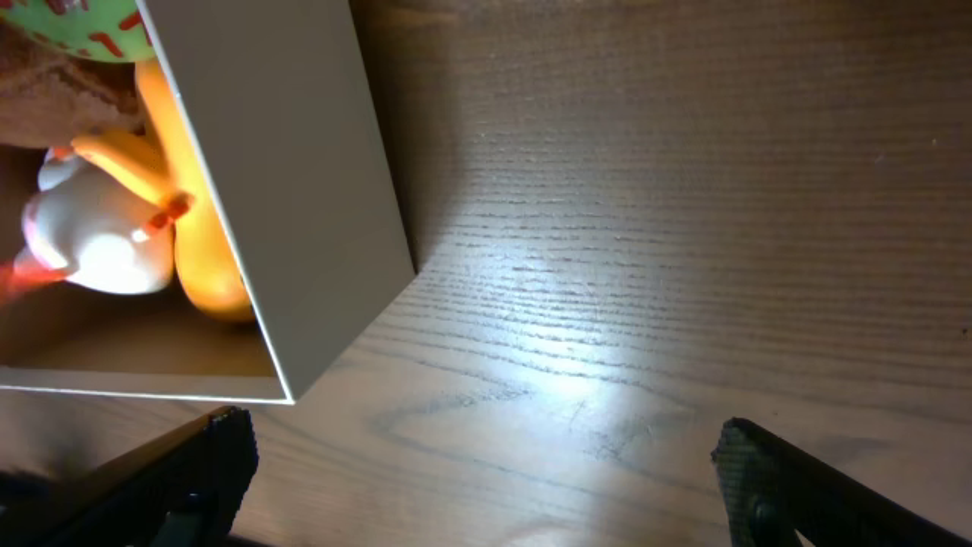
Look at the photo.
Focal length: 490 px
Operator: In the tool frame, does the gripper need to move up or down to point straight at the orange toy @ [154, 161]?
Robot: up
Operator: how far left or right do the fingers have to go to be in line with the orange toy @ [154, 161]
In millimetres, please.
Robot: 126 millimetres to the left
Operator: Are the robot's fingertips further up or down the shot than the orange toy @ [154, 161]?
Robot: down
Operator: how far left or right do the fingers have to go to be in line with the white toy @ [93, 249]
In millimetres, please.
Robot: 154 millimetres to the left
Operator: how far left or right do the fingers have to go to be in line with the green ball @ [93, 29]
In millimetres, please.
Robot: 114 millimetres to the left
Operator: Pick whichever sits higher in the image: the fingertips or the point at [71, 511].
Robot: the fingertips
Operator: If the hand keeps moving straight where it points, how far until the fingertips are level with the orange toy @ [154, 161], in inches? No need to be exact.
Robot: roughly 5 inches
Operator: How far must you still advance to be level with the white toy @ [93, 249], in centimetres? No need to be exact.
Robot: roughly 11 centimetres
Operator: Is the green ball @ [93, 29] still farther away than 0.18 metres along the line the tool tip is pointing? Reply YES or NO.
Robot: NO
